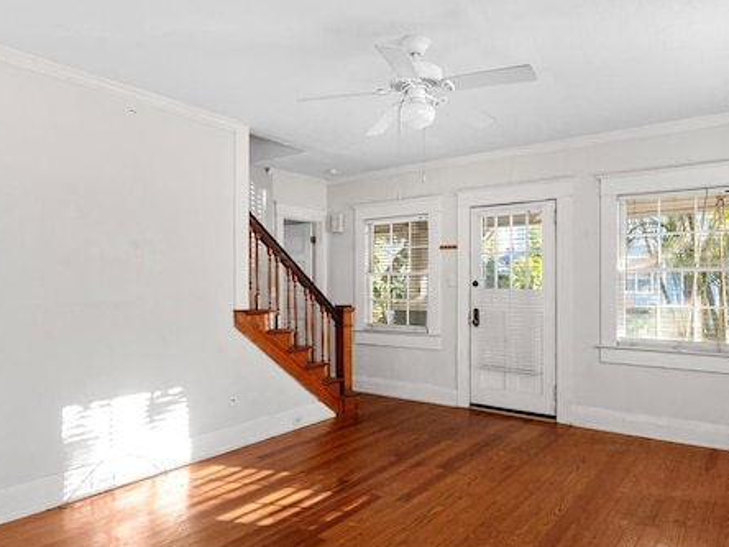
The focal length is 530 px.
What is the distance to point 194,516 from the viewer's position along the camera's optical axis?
10.4 ft

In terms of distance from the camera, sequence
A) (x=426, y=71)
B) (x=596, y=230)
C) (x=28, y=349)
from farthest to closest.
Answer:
(x=596, y=230) > (x=28, y=349) > (x=426, y=71)

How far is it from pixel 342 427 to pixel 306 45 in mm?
3358

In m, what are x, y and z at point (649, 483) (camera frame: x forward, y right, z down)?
(3.49, 1.95, 1.44)

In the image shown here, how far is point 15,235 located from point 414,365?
4.08 meters

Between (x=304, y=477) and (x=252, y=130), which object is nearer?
(x=304, y=477)

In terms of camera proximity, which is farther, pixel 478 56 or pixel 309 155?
pixel 309 155

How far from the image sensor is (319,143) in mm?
5179

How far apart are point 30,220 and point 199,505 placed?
2010mm

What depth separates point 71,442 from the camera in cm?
349

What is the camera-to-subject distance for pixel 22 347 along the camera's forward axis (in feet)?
10.8

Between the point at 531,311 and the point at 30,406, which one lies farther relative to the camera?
the point at 531,311

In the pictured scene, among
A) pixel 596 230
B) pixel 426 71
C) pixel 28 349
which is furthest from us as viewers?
pixel 596 230

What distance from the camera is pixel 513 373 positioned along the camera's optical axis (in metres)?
5.37

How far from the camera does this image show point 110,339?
3.72m

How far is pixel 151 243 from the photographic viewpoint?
13.1ft

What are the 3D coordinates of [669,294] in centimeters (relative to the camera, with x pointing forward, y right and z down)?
(445, 264, 19)

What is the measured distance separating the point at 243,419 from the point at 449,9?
3.52 m

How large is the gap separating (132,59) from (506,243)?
145 inches

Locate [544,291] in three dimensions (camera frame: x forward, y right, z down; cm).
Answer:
(514, 178, 18)

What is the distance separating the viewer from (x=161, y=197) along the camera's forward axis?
4.05 metres

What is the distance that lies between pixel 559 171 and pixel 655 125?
917mm

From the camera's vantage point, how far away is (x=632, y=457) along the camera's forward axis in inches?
158
